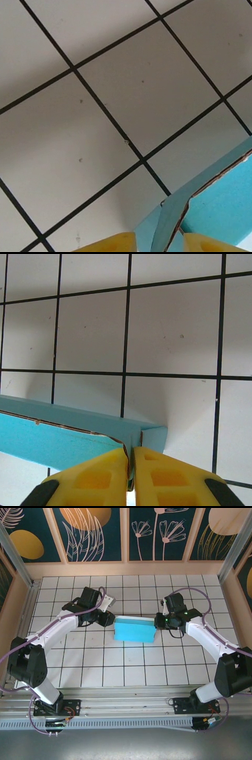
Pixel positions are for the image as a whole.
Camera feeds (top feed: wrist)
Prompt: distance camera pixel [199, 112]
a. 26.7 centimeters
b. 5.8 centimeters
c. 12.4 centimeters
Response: a

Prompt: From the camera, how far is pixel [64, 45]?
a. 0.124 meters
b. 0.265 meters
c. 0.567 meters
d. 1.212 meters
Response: b

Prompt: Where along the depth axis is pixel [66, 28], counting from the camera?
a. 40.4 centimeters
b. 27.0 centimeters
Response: b

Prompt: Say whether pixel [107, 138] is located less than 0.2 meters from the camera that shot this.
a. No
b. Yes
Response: a

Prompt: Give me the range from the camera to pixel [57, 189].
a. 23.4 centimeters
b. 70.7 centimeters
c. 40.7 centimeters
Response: a

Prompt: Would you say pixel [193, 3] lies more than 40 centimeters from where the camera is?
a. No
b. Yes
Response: a

